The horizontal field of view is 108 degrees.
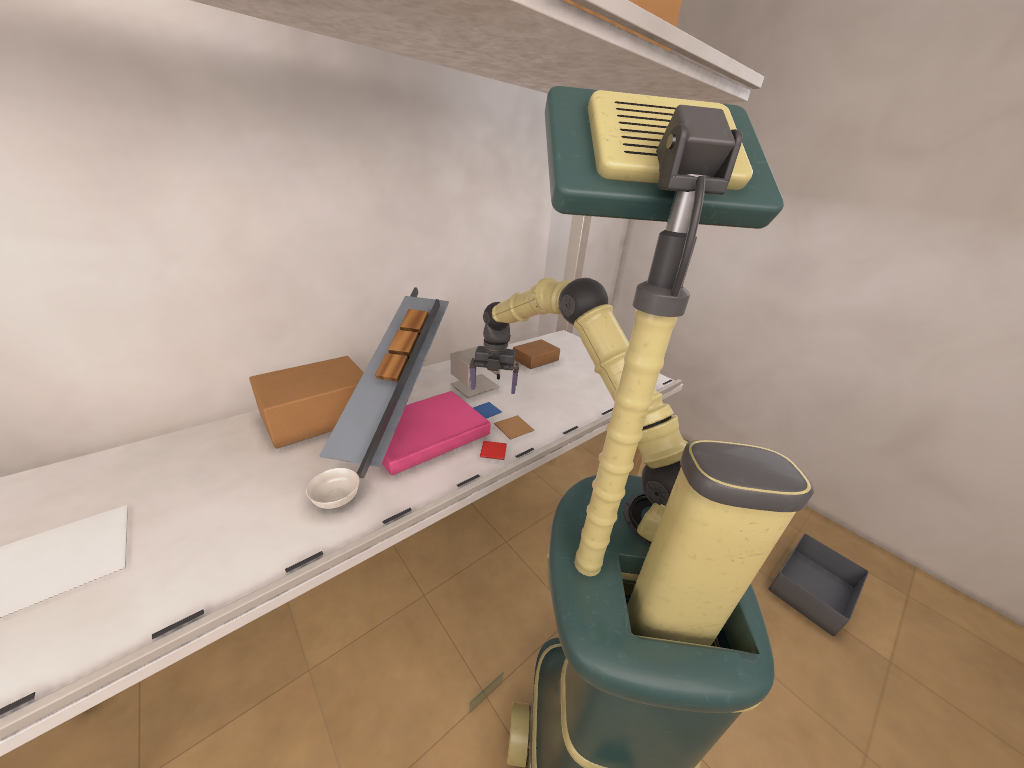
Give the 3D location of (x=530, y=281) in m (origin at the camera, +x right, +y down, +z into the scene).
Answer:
(0.105, -0.580, 2.126)

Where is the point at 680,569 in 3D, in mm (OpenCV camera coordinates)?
(239, 263, 533)

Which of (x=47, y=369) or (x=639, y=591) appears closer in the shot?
(x=639, y=591)

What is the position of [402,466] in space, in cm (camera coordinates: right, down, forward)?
(-30.1, 22.7, 103.3)

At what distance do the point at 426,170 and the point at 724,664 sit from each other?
1.72 meters

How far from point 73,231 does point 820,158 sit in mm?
2829

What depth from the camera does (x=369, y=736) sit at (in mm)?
1199

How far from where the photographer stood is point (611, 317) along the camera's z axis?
2.402 ft

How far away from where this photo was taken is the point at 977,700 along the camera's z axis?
55.74 inches

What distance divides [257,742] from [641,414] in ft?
5.23

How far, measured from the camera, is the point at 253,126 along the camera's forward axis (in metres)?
1.13

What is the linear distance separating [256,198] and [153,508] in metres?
0.95

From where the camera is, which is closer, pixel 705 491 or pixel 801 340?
pixel 705 491

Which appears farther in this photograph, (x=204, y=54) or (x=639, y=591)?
(x=204, y=54)

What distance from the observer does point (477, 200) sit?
1705mm

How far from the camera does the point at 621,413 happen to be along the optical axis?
1.601ft

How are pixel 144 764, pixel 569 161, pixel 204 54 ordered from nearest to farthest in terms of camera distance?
pixel 569 161 → pixel 204 54 → pixel 144 764

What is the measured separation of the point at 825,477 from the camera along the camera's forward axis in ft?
6.96

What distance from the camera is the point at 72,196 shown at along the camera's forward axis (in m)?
0.97

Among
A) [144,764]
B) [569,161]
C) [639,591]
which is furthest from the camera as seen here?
[144,764]

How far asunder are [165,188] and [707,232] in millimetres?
2489

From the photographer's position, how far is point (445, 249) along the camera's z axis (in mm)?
1707

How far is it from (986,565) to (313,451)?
2.89 metres
